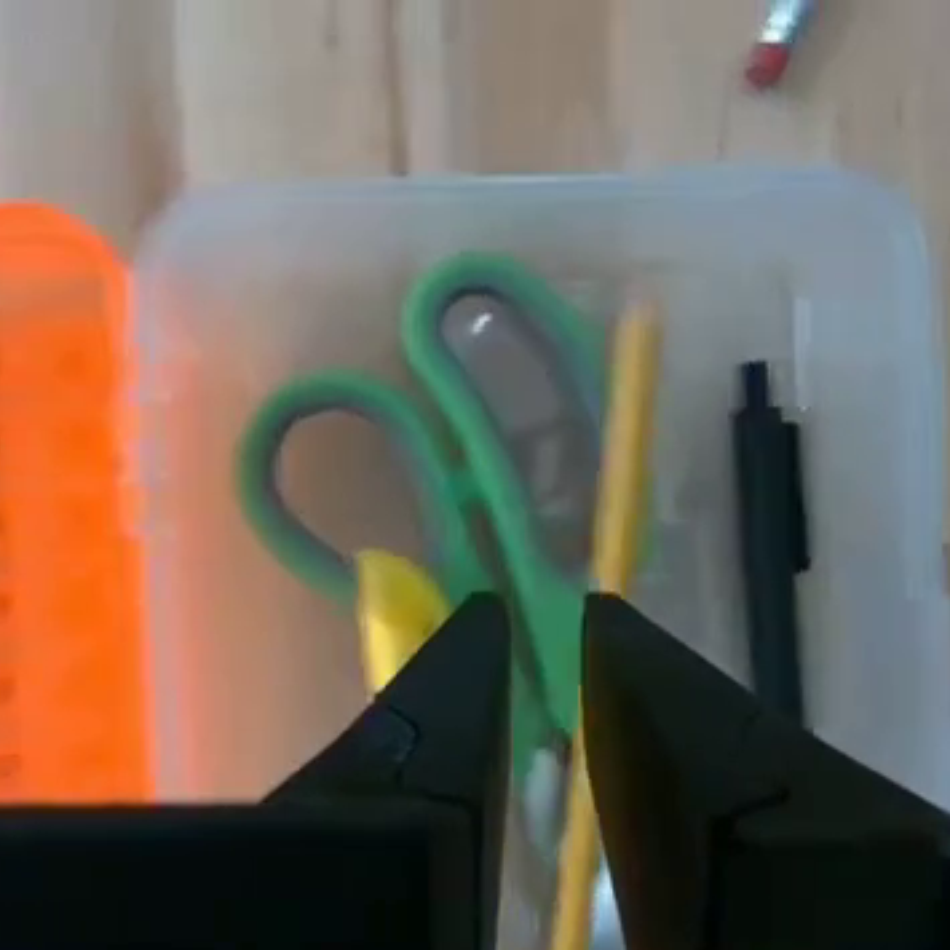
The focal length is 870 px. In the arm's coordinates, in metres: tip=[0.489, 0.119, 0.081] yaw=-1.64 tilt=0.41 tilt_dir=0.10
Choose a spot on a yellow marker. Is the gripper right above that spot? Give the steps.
Yellow marker: pixel (622, 485)
Where the gripper would land: (553, 607)
Offset right in the image ≈ 0.012 m
Offset up in the image ≈ 0.023 m
Image right, in the arm's axes = (cos(yaw), sin(yaw)) = (cos(-1.64), sin(-1.64)) = (-0.069, -0.998)
Image up, in the arm's axes = (-sin(yaw), cos(yaw)) = (0.998, -0.069)
Move = offset right · image right + offset up · image up = 0.012 · (-0.069, -0.998) + 0.023 · (0.998, -0.069) = (0.022, -0.014) m
New position = tip + move = (0.489, 0.119) + (0.022, -0.014) = (0.511, 0.105) m
Distance to move = √(0.022² + (-0.014)²) = 0.026 m
Lined up (within 0.02 m)? 0.026 ≥ 0.02, so no
